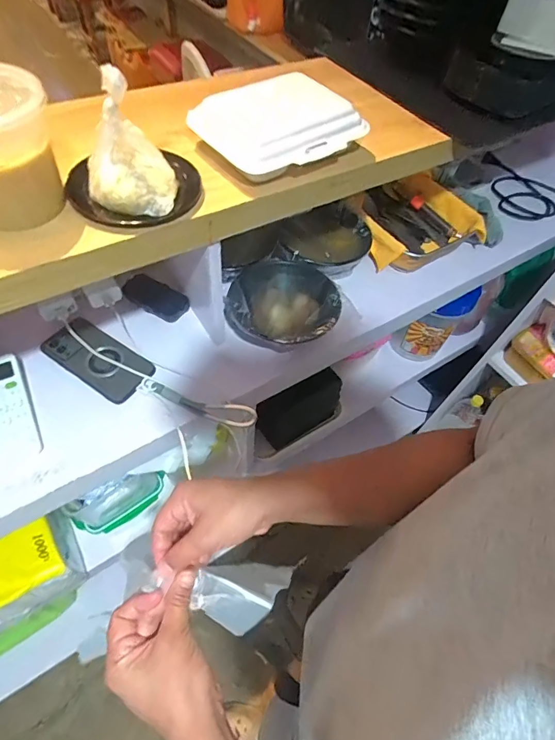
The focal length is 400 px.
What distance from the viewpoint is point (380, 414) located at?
1.444 metres

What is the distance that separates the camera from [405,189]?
0.834 meters

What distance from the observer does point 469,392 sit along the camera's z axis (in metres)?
1.190

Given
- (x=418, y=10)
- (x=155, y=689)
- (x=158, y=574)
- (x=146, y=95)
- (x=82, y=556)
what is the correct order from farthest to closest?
1. (x=82, y=556)
2. (x=418, y=10)
3. (x=146, y=95)
4. (x=158, y=574)
5. (x=155, y=689)

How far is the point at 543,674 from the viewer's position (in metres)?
0.155

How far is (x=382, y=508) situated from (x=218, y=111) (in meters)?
0.501

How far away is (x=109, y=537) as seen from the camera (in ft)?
2.595

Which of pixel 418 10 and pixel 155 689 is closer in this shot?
pixel 155 689

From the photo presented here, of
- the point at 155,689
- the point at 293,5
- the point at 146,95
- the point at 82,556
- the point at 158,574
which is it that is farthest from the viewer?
the point at 293,5

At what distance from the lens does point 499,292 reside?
1.079 meters

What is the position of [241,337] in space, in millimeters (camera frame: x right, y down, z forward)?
(-57, -51, 629)

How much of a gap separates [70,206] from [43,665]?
1.103m

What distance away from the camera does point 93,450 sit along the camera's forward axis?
0.526 m

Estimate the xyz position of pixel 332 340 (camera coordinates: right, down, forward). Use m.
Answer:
(0.089, -0.048, 0.645)

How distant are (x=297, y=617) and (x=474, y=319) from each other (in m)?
0.966

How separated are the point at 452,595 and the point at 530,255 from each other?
89.6 centimetres

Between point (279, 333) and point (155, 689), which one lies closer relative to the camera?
point (155, 689)

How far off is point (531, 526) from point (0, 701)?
1295 millimetres

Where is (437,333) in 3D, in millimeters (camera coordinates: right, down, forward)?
(397, -92, 999)

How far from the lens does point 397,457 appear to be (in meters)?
0.362

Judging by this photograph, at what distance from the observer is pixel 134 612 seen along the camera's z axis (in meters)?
0.335

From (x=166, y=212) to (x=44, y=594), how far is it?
2.152 feet

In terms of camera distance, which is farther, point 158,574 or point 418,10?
point 418,10
